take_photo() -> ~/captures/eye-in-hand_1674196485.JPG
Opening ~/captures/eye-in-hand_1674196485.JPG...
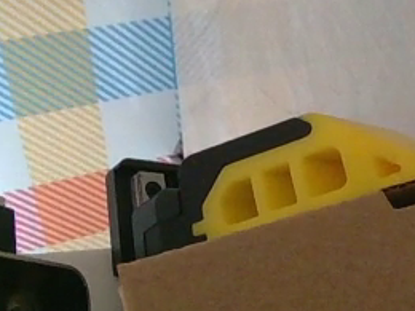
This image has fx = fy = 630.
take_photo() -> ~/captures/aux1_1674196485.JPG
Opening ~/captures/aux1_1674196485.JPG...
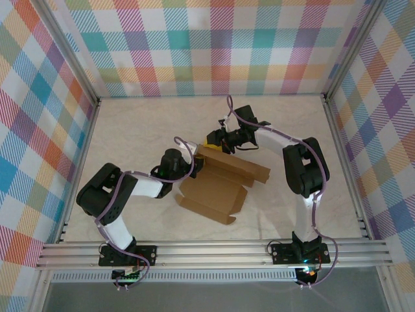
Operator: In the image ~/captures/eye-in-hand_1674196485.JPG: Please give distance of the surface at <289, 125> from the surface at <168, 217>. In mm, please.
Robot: 41
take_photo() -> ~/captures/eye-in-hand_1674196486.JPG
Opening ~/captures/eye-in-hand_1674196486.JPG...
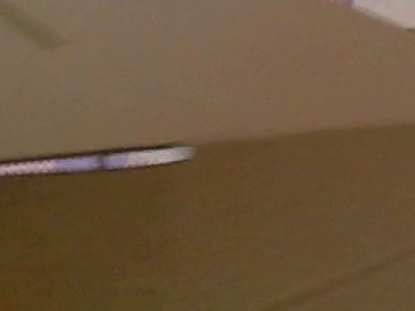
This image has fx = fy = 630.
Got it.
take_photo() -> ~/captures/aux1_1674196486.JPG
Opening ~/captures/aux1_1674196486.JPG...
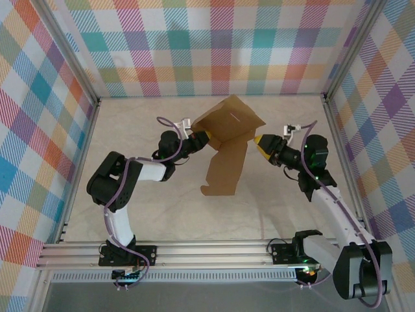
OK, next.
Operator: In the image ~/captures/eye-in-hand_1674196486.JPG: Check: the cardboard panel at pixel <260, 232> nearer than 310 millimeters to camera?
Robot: yes
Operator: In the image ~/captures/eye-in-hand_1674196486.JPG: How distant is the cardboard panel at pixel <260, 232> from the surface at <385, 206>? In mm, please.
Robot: 42
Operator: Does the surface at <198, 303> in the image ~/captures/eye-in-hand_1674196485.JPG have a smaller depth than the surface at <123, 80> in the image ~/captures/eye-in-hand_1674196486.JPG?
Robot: yes
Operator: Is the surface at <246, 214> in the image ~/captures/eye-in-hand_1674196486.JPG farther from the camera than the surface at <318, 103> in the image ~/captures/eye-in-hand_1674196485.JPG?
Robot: no
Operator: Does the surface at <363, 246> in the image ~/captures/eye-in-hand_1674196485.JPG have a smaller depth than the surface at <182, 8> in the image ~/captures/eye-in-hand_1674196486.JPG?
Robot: yes
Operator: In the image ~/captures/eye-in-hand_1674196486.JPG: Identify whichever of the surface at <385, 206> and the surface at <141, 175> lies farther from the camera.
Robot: surface at <385, 206>
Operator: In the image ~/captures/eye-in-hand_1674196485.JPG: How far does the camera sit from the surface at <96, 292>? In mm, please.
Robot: 203
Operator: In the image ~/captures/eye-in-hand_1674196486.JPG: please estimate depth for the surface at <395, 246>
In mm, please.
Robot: 161
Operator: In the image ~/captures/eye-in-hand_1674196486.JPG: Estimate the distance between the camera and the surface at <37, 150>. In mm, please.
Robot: 96
